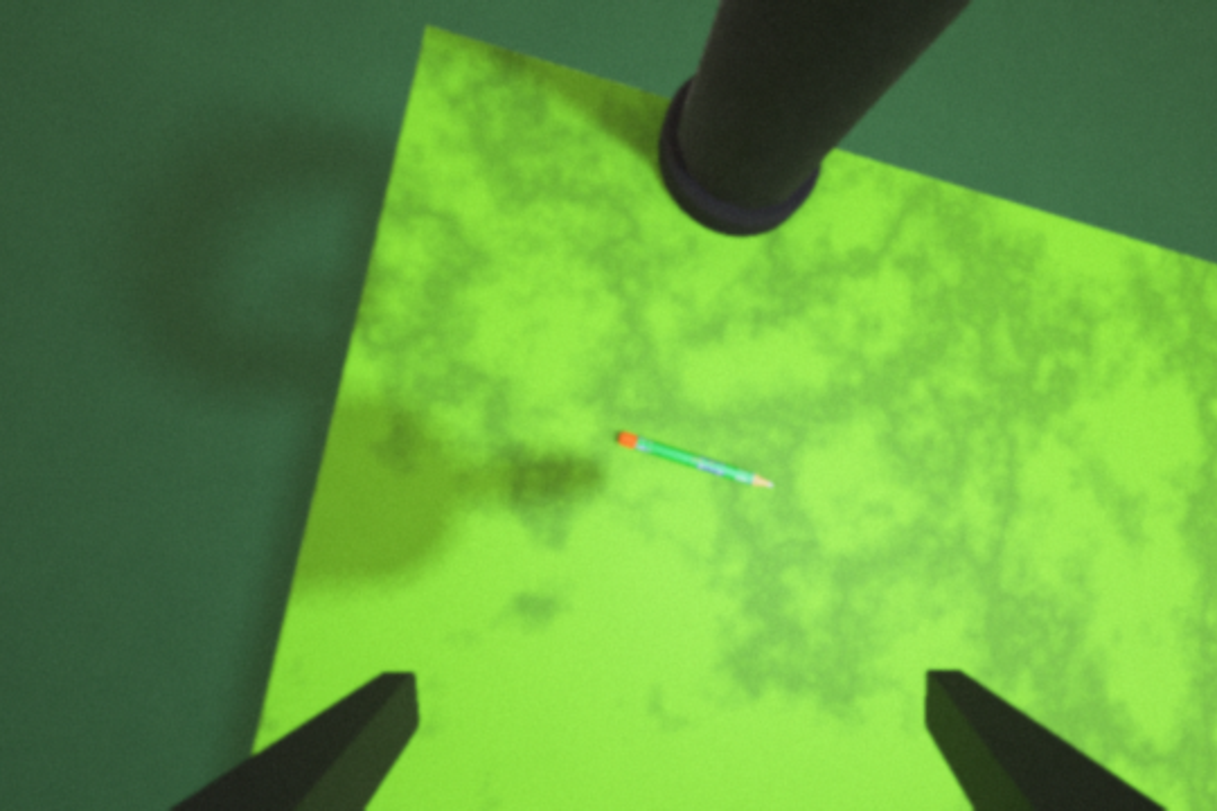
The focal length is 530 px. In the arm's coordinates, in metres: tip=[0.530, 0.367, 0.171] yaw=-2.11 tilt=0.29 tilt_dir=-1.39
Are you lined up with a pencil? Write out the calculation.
Pencil: pixel (690, 460)
Spot straight below the gripper: (609, 545)
Offset right in the picture: about 0.042 m
Offset up in the picture: about 0.043 m
Picture right, in the arm's axes = (cos(yaw), sin(yaw)) = (cos(-2.11), sin(-2.11)) = (-0.513, -0.858)
Picture up, in the arm's axes = (-sin(yaw), cos(yaw)) = (0.858, -0.513)
Move = offset right * picture right + offset up * picture up = 0.042 * (-0.513, -0.858) + 0.043 * (0.858, -0.513) = (0.015, -0.058) m
New position = tip + move = (0.530, 0.367) + (0.015, -0.058) = (0.545, 0.309) m
Length of the move = sqrt(0.015^2 + (-0.058)^2) = 0.060 m
Lined up (within 0.02 m)? 0.060 >= 0.02, so no
